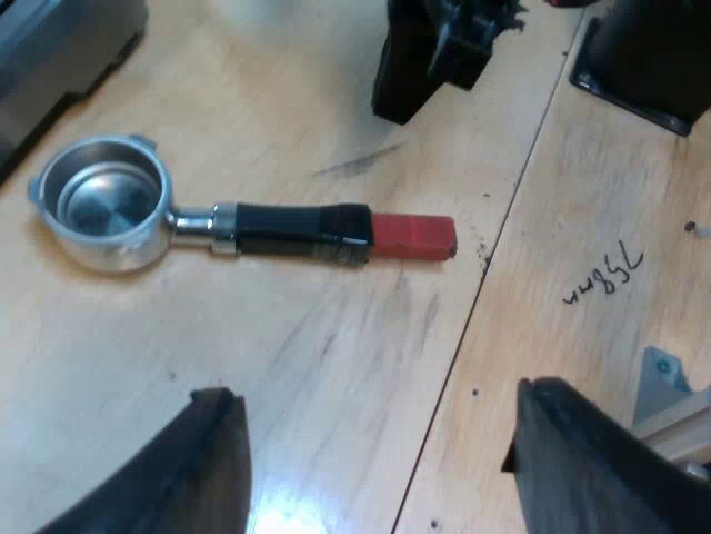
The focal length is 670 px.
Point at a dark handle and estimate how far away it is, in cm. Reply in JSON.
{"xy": [329, 233], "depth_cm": 34.4}
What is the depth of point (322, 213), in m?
0.351
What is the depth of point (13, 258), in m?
0.330
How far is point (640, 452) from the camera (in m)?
0.090
